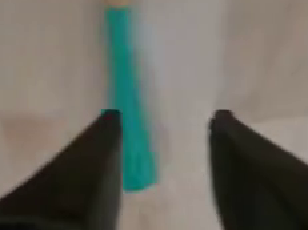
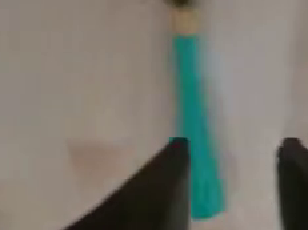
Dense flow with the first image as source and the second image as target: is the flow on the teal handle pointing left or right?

Right

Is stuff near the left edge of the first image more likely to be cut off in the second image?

No

